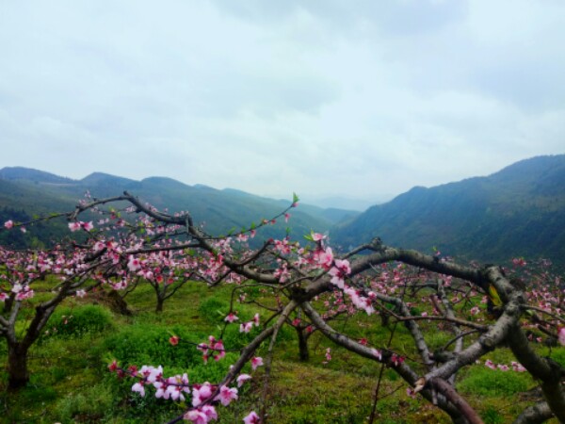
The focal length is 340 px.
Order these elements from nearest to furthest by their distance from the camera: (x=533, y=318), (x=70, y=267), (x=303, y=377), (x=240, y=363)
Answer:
1. (x=240, y=363)
2. (x=533, y=318)
3. (x=303, y=377)
4. (x=70, y=267)

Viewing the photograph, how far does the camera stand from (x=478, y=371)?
11859 millimetres

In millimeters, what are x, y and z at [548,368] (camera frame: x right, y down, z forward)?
(2673, 1576, 3408)

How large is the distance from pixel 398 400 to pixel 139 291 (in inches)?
884

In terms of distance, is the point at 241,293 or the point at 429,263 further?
the point at 241,293

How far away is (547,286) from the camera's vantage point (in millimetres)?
25984

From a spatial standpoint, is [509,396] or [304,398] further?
[509,396]

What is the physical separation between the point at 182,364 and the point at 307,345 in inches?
233

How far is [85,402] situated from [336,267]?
288 inches

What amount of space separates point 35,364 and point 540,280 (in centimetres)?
2550

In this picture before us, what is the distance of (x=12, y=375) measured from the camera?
26.9 feet

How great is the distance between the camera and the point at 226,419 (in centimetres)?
681

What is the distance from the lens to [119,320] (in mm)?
15664

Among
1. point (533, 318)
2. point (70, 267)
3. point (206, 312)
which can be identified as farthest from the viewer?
point (206, 312)

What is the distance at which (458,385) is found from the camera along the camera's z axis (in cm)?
1077

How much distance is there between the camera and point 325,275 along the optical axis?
3.29 meters

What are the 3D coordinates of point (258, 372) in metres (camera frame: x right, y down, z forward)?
(-0.70, 4.66, 9.84)

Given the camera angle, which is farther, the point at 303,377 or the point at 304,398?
the point at 303,377

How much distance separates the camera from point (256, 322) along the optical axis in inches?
188

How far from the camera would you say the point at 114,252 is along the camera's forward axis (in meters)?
4.57

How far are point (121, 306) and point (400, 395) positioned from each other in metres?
14.9

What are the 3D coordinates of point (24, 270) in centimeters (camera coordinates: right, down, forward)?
(-889, 203, 1170)

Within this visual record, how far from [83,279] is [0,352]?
815 cm
